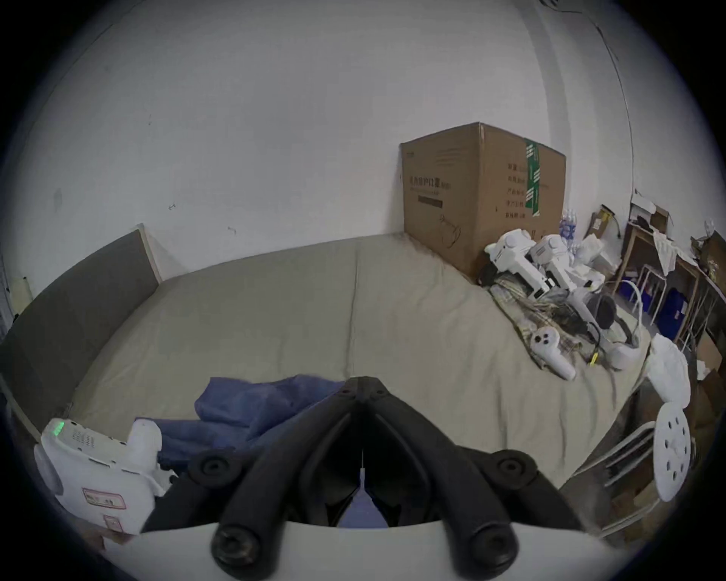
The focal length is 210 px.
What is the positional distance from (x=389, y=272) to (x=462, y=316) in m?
0.305

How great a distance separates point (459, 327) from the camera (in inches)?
17.63

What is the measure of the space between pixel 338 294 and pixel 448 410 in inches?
16.53

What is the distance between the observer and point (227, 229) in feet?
3.115

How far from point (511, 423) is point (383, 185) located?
1110 millimetres

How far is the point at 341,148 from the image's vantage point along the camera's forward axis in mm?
902

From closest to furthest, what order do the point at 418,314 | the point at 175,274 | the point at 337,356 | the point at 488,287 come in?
the point at 337,356 → the point at 418,314 → the point at 488,287 → the point at 175,274

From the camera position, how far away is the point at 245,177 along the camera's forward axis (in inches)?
33.70

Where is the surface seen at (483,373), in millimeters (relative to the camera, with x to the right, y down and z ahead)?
(219, 150, 333)

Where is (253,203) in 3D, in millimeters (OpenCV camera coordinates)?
(-548, -436, 929)

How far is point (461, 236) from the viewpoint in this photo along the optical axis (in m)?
0.676

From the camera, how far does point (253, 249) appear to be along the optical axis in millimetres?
1038

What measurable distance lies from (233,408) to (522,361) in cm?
53.5

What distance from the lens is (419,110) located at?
85.1 centimetres

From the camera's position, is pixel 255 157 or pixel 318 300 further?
pixel 255 157

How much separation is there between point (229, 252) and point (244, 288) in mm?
465

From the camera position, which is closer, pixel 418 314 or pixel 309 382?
pixel 309 382

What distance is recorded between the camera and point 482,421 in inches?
9.94

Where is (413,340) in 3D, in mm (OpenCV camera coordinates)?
(104, 103, 428)

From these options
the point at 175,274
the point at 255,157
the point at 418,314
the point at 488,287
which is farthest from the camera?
the point at 175,274

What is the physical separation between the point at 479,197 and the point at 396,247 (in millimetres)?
449

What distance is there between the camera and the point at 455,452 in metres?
0.051
